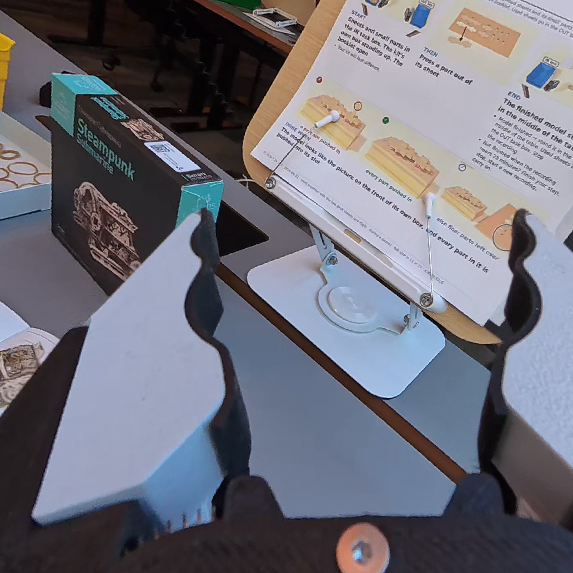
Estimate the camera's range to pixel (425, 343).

21.0 inches

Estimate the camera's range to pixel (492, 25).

13.0 inches

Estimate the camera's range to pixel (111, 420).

3.1 inches

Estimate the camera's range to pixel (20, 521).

2.7 inches

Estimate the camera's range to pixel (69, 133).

16.6 inches

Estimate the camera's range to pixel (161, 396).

3.2 inches

